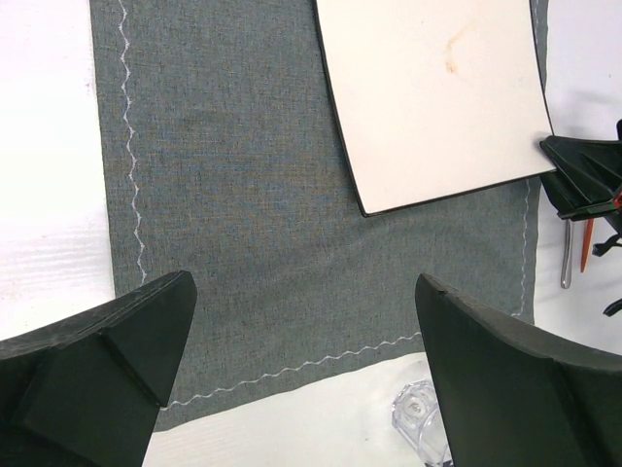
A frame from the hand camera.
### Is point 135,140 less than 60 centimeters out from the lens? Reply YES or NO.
YES

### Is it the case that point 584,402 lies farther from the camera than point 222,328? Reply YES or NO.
NO

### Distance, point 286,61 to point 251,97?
Approx. 4.6 centimeters

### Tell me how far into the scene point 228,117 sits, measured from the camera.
Approx. 31.2 centimeters

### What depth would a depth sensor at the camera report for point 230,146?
Approx. 31.6 centimeters

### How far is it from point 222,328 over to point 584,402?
Approx. 30.6 centimeters

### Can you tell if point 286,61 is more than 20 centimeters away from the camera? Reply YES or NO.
YES

